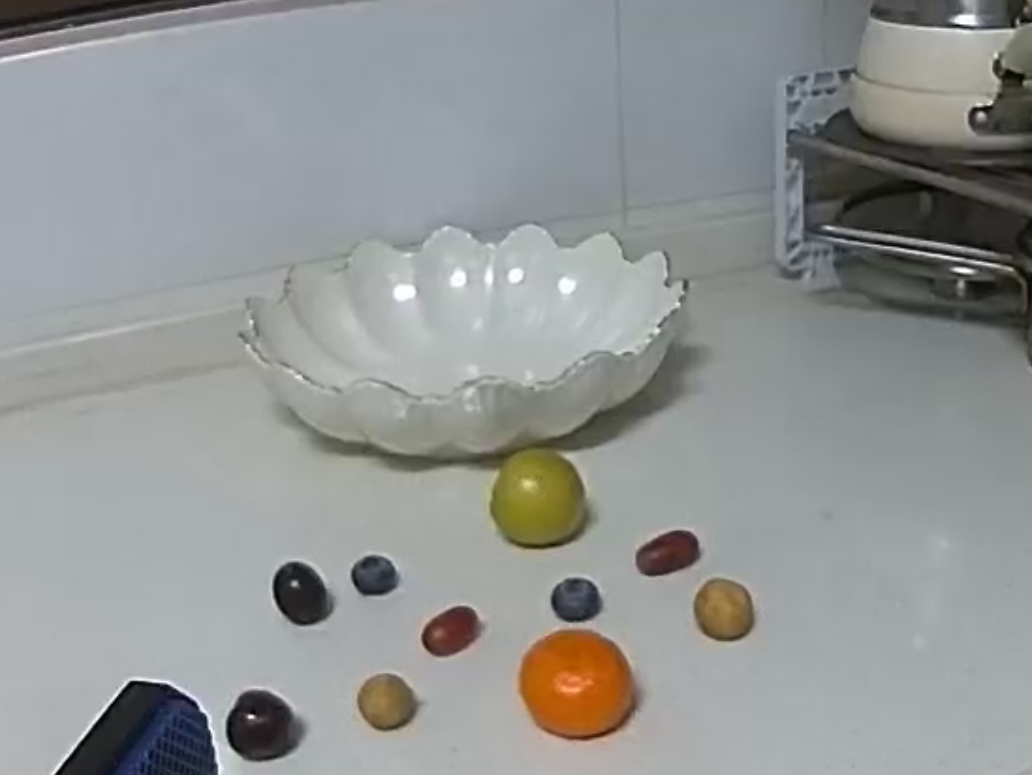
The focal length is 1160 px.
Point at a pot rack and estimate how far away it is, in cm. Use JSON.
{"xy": [1031, 196], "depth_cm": 70.3}
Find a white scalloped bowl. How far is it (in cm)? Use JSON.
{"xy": [465, 335], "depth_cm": 82.0}
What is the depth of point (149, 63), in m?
0.730
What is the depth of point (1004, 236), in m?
0.872
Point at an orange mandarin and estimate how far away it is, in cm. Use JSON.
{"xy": [572, 681], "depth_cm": 44.0}
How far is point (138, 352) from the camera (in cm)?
77.9
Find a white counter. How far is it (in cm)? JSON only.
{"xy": [948, 616], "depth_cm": 51.7}
